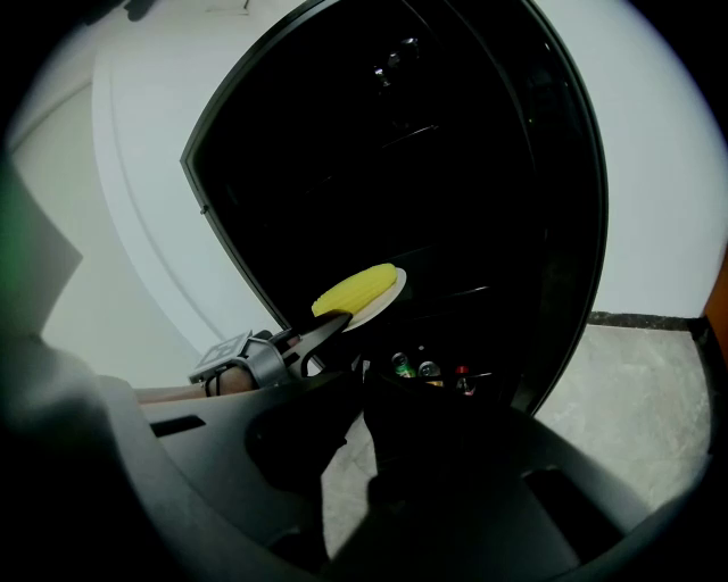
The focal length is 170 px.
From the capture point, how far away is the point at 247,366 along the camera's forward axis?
115 mm

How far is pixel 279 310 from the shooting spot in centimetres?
27.3

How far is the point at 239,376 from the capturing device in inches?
4.40

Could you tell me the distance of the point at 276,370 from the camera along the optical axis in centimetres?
12.5

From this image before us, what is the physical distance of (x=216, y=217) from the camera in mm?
202

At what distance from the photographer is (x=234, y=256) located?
231 mm

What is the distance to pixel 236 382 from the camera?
0.108 metres

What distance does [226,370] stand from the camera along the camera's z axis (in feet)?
0.381

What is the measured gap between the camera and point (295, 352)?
0.163 meters

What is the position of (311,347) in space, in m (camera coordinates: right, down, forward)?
(-0.056, 0.062, 0.172)
